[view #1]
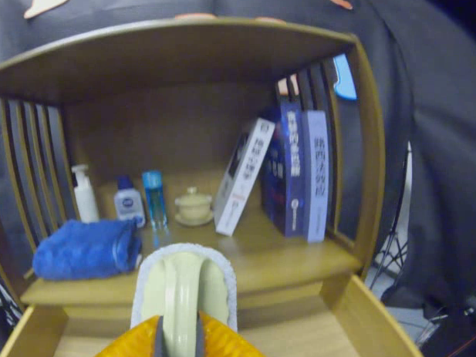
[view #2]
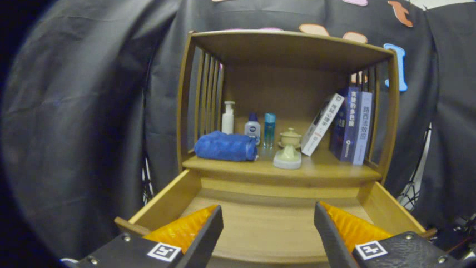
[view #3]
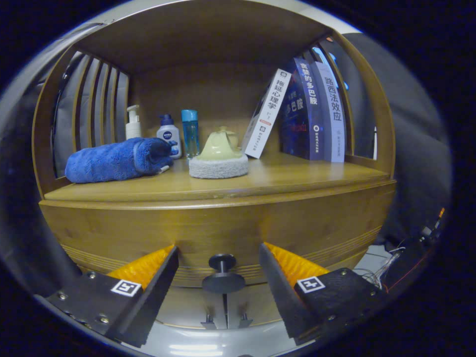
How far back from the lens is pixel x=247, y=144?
13.1 inches
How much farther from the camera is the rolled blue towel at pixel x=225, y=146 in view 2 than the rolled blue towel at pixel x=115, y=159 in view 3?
12.4 inches
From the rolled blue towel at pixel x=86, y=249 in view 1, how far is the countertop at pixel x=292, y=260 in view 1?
12.3 inches
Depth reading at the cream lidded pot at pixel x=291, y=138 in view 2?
24.6 inches
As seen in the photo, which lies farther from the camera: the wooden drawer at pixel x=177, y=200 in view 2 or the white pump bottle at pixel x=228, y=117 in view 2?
the white pump bottle
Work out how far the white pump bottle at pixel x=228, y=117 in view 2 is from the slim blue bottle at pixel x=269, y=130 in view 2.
6.5 inches
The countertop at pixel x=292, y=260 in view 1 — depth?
14.5 inches
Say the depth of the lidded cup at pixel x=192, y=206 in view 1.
20.0 inches
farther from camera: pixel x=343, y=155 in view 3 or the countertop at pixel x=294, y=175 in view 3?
pixel x=343, y=155 in view 3
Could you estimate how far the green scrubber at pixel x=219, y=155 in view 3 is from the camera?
6.9 inches
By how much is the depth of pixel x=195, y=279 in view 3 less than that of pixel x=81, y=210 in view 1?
12.9 inches
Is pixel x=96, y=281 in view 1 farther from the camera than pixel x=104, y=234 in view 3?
yep
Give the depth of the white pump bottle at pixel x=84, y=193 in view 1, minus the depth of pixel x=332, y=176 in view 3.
11.9 inches
